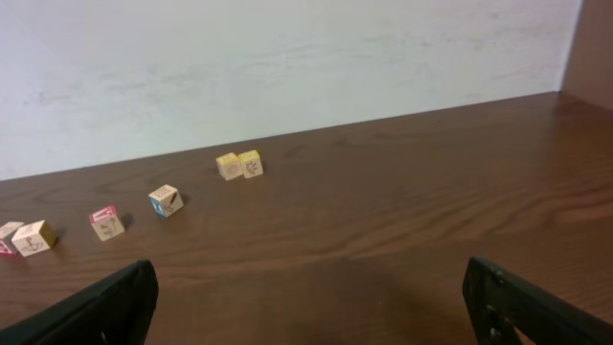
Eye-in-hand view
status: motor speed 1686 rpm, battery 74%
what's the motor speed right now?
the motor speed is 1686 rpm.

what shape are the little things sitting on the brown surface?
they're shaped like small cubes.

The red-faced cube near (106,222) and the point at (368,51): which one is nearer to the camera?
The red-faced cube near (106,222)

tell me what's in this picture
a few small colored blocks are scattered on the left part of a dark brown tabletop in front of a pale wall, with two black gripper fingers at the bottom.

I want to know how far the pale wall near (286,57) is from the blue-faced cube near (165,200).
About 30.9 cm

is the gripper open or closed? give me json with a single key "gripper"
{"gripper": "open"}

